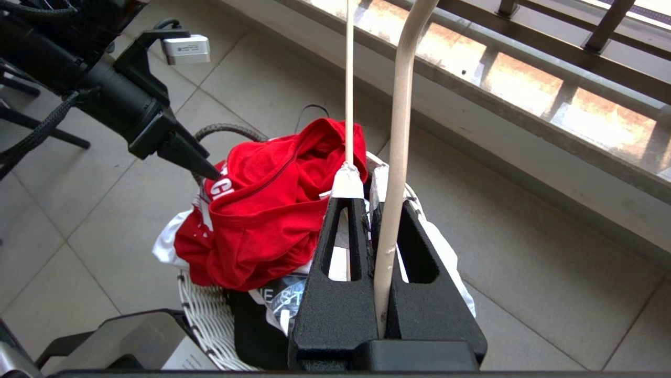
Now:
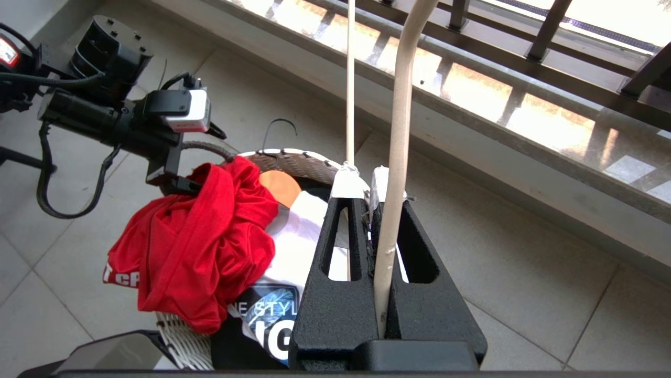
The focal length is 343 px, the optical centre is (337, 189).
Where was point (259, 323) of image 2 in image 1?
[284, 312]
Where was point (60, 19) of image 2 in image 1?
out of view
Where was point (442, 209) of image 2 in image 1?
[473, 206]
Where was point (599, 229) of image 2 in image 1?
[647, 238]
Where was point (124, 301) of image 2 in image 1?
[151, 279]
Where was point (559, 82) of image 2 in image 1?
[617, 76]
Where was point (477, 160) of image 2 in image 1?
[515, 157]
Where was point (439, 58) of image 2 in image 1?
[484, 46]
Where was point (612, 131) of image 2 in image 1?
out of view
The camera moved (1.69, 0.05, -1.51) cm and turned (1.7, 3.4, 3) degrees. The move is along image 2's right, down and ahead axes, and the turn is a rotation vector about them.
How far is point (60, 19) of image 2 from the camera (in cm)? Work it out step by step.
Match in image 1: out of view, so can't triangulate
Depth ≈ 119.9 cm
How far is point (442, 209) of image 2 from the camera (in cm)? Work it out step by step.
Match in image 1: (473, 206)
Lens distortion: small
Corrected for the turn = (473, 206) rotated by (-1.7, -3.4, -3) degrees = (451, 209)
Shift in x = 451 - 442 = 9 px, too small to triangulate
Depth ≈ 78.6 cm
